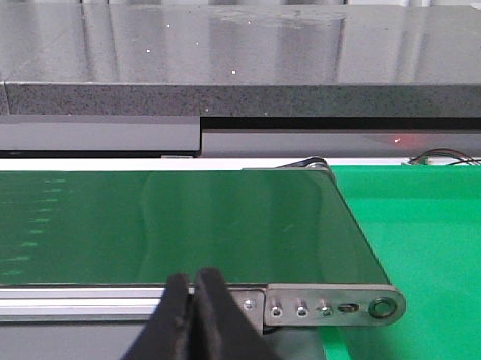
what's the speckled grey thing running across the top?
It looks like a stone-style slab or countertop with a polished surface.
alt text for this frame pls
Close view of a dark green panel with a silver metal edge in front of a speckled grey slab.
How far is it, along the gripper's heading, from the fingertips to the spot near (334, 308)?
149 mm ahead.
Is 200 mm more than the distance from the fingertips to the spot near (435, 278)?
no
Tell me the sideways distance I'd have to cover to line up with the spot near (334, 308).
My estimate is 81 mm right.
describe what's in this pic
A dark green flat panel with a metal rail along its front edge sits on a brighter green surface, with a speckled grey slab behind it and a blurry dark shape at the bottom of the frame.
